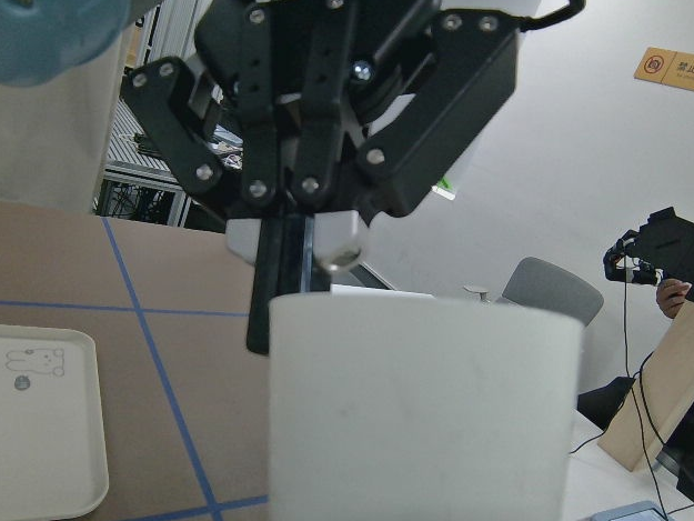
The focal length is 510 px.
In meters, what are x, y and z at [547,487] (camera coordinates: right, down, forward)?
(0.043, 0.049, 0.110)

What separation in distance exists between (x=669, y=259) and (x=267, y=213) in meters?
1.218

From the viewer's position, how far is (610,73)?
261.4 centimetres

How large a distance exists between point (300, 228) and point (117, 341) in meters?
0.682

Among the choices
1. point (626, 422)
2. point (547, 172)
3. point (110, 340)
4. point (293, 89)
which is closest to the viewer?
point (293, 89)

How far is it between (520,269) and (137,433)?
2314 millimetres

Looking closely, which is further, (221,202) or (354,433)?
(221,202)

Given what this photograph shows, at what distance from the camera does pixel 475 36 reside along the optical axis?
157 millimetres

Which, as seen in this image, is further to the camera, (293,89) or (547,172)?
(547,172)

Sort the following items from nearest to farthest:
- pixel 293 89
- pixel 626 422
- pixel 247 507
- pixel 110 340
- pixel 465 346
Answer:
pixel 465 346
pixel 293 89
pixel 247 507
pixel 110 340
pixel 626 422

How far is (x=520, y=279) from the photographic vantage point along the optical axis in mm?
2598

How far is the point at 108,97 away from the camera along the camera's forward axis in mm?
1535

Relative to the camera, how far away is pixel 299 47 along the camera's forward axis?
0.170m

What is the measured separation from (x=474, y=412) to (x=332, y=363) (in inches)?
1.18

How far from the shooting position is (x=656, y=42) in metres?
2.443

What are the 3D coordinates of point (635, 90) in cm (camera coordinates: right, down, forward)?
(141.4, -83.3, 250.3)

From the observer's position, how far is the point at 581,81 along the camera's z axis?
2738mm

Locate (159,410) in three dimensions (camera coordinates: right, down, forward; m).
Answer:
(-0.236, 0.189, 0.646)

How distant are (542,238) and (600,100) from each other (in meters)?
0.762

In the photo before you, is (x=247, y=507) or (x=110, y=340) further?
(x=110, y=340)

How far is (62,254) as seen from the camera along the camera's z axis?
92.0 cm

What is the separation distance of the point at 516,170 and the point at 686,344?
2.053m

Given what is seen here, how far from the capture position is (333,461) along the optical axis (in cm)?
10.4
